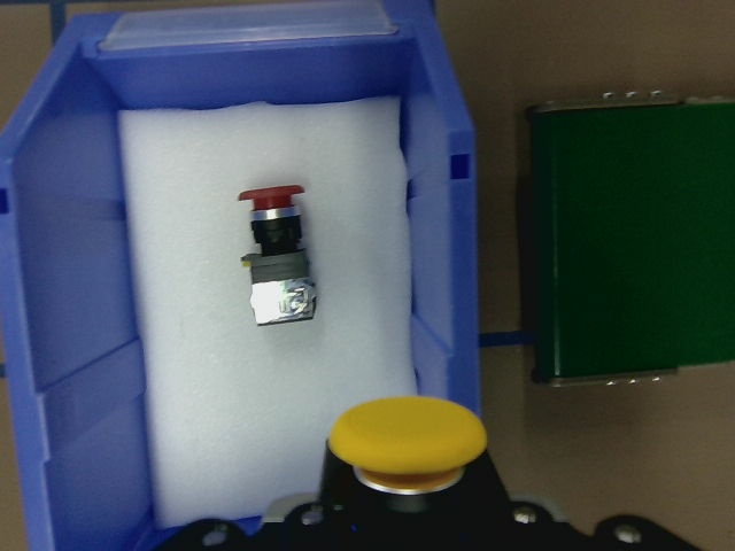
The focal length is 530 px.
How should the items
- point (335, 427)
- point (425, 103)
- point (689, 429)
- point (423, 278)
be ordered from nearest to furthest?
point (335, 427) < point (425, 103) < point (423, 278) < point (689, 429)

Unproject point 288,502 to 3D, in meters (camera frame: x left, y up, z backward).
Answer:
(0.018, -0.048, -0.115)

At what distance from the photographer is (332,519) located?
0.11m

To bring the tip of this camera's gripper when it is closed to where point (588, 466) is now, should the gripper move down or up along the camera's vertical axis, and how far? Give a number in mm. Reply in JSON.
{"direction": "down", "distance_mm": 79}

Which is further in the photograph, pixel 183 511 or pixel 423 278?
pixel 183 511

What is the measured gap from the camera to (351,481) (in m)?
0.13

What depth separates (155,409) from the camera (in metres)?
0.32

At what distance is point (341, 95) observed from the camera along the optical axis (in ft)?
1.01

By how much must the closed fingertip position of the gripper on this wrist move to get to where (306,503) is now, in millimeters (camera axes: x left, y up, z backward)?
(26, 9, 46)

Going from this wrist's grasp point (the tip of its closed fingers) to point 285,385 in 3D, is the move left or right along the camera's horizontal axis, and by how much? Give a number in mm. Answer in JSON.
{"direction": "left", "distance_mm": 63}

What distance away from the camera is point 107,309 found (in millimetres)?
283

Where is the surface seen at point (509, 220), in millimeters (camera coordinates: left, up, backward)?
(-94, 38, -361)

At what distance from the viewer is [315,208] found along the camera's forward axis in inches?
12.31

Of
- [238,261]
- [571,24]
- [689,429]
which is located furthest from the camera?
[689,429]

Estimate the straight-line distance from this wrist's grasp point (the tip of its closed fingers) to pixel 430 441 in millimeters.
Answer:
33

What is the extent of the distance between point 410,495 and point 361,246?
20.5 centimetres

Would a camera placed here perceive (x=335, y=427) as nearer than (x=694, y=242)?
Yes

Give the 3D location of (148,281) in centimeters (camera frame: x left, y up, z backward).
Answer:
(12.9, -0.2, -31.0)

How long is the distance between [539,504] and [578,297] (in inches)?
9.01

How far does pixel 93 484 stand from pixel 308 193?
0.19 m

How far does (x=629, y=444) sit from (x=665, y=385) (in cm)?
5.0

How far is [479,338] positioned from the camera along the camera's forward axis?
365mm

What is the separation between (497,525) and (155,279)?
0.839 ft

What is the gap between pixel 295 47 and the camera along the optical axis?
0.27 metres

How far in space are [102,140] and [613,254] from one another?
297mm

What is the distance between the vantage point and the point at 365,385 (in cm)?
32.2

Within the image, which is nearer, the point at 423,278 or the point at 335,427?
the point at 335,427
